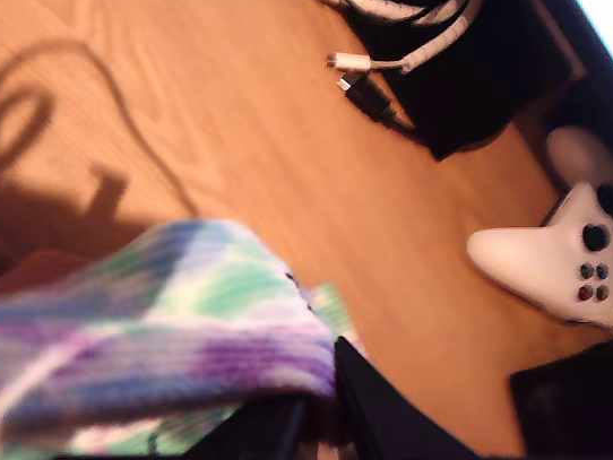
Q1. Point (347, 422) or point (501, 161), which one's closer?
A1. point (347, 422)

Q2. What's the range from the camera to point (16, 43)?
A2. 29.5 cm

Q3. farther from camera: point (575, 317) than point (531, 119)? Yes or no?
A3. no

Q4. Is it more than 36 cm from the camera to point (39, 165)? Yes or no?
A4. no

